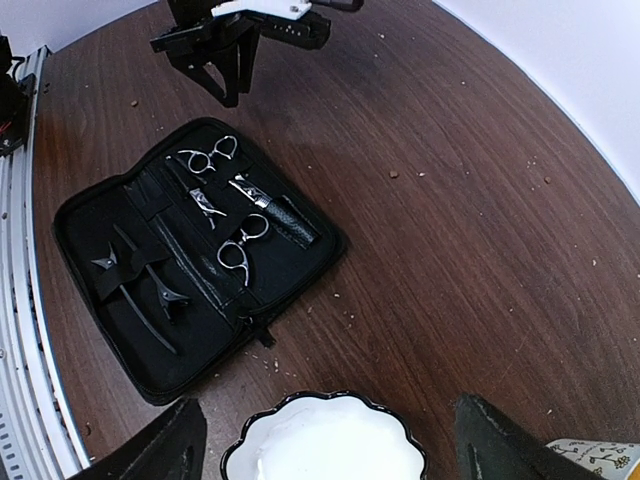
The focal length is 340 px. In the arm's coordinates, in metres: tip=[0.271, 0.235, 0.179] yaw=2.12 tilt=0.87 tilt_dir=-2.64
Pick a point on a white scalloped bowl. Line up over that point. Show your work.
White scalloped bowl: pixel (330, 440)
Spot straight below the gripper: (321, 405)
Gap right in the picture ≈ 0.006 m
Gap up in the picture ≈ -0.027 m
Picture right, in the arm's axes = (cos(yaw), sin(yaw)) = (cos(2.12), sin(2.12)) = (-0.522, 0.853)
Picture up, in the arm's axes = (-sin(yaw), cos(yaw)) = (-0.853, -0.522)
Move = gap right * picture right + gap up * picture up = 0.006 * (-0.522, 0.853) + (-0.027) * (-0.853, -0.522) = (0.020, 0.019) m
Target = tip + move = (0.271, 0.235) + (0.020, 0.019) = (0.291, 0.254) m
Distance to move = sqrt(0.020^2 + 0.019^2) = 0.028 m
Already lined up (within 0.02 m)? 0.028 >= 0.02, so no
